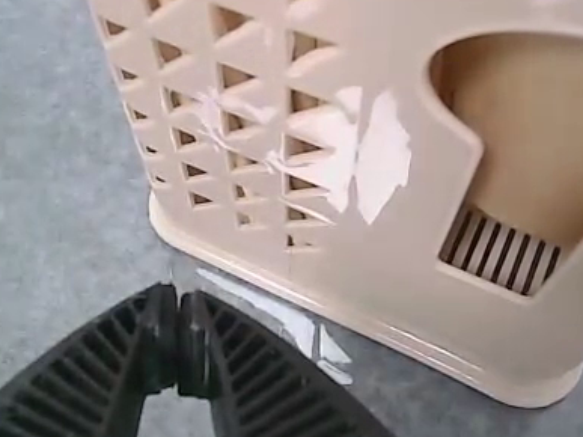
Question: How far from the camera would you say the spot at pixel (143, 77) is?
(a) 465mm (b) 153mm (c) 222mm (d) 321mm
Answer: b

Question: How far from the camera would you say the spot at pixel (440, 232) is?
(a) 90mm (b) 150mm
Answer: b

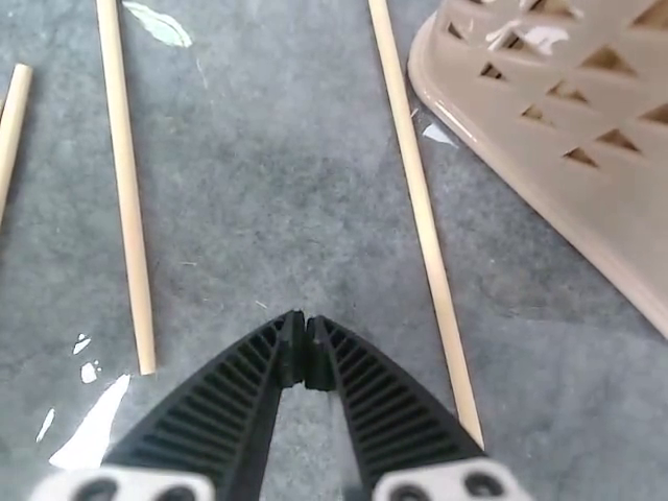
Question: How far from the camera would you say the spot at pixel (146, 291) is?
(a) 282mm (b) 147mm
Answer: b

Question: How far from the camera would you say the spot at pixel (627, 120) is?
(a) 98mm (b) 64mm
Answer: a

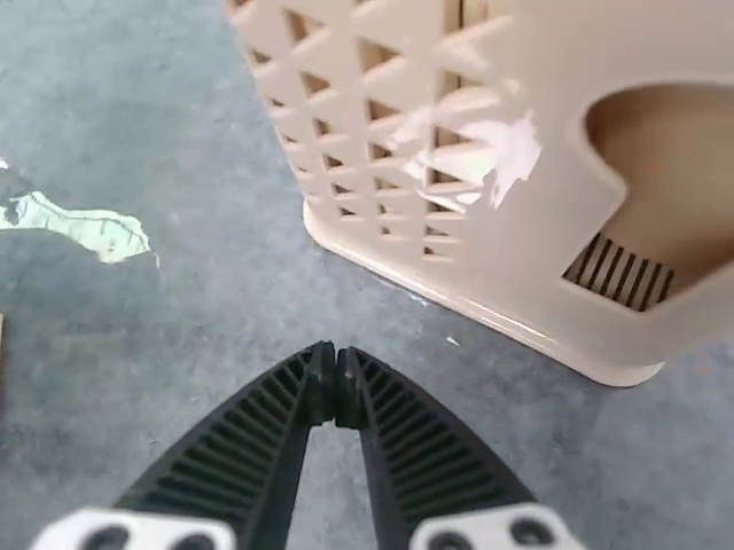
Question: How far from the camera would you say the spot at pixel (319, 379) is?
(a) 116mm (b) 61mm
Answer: a

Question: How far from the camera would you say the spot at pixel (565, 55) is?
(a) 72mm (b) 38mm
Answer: a

